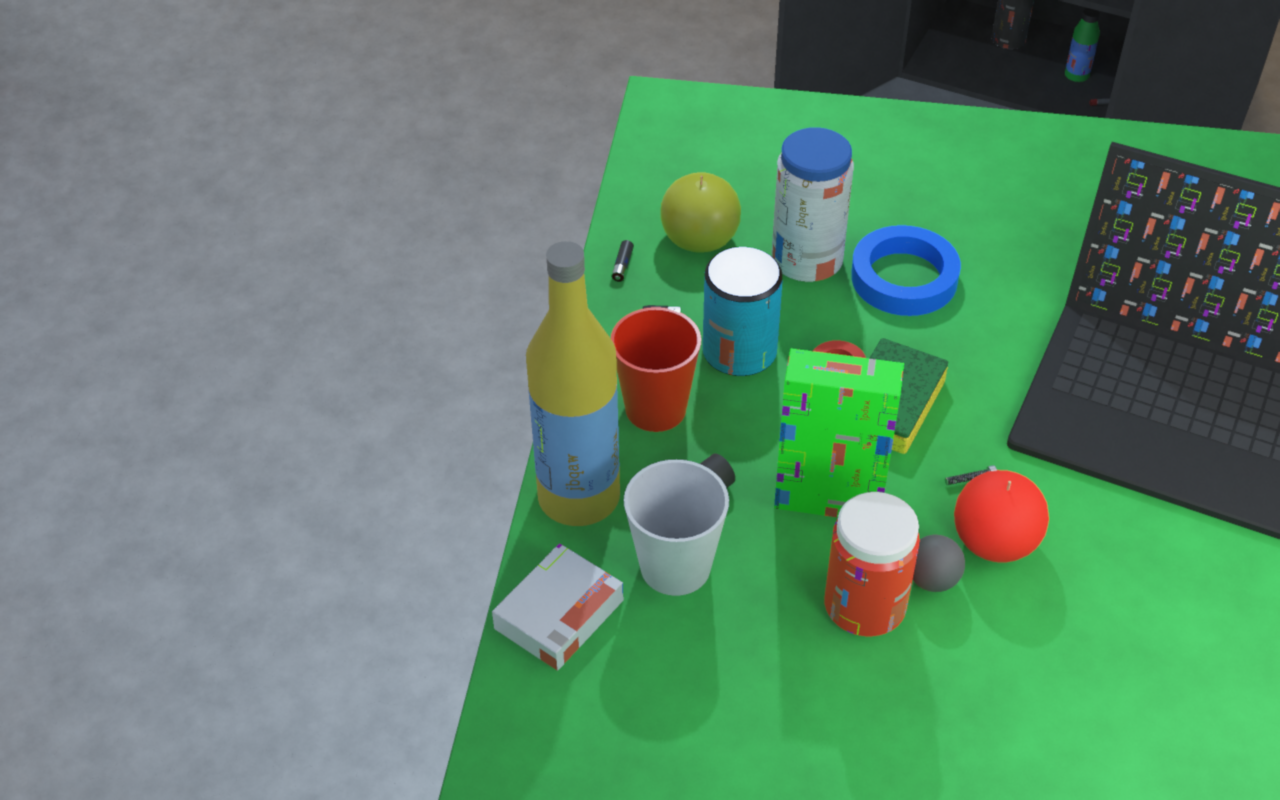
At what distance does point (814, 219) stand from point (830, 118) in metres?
0.292

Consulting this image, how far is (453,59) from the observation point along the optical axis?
3.208m

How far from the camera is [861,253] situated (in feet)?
5.607

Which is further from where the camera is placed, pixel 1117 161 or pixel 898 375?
pixel 1117 161

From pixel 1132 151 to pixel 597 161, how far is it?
1557 millimetres

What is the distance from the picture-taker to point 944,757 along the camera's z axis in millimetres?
1344

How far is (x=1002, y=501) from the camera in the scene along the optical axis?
1427 mm

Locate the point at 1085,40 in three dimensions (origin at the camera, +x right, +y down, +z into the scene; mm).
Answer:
(821, -662, 3055)

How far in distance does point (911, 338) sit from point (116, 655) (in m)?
1.257

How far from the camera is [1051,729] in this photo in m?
1.361

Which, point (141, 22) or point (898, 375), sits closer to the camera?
point (898, 375)

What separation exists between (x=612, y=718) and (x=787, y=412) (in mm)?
297

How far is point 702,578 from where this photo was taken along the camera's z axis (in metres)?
1.447

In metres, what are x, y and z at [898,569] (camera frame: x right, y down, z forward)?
(0.211, 0.138, 1.351)

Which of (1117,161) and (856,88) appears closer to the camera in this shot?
(1117,161)

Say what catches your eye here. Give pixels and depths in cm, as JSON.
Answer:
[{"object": "bolt", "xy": [967, 476], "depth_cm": 152.9}, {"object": "laptop", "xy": [1169, 343], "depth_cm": 163.5}]

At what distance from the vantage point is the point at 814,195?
162.2 centimetres

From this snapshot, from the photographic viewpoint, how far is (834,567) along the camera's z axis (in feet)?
4.532
